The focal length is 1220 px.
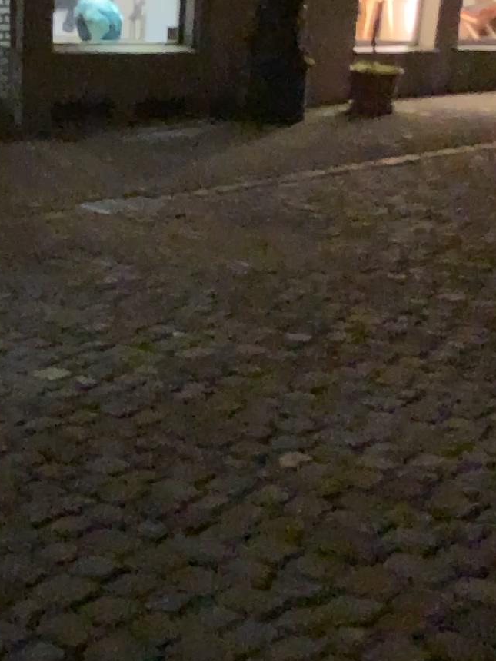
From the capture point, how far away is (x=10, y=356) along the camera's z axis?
4656 mm

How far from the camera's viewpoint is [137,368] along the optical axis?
4.51 meters

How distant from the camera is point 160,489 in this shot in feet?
11.1

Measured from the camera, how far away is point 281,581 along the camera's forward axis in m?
2.84

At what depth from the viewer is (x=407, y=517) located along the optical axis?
3.19m

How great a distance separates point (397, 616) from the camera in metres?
2.68
